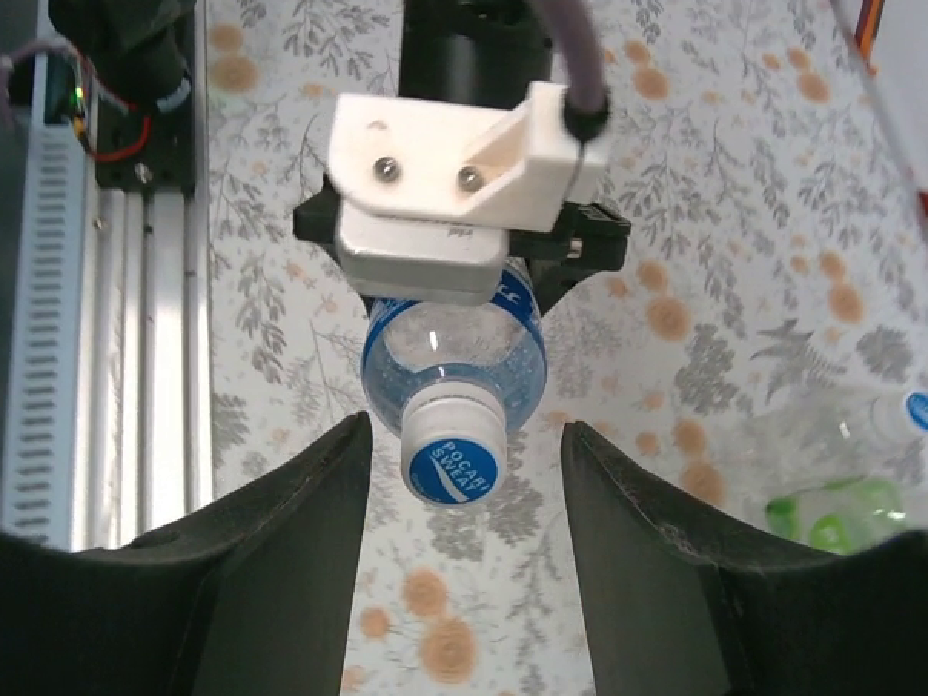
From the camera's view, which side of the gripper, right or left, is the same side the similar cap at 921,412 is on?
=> right
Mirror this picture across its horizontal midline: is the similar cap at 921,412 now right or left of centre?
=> right
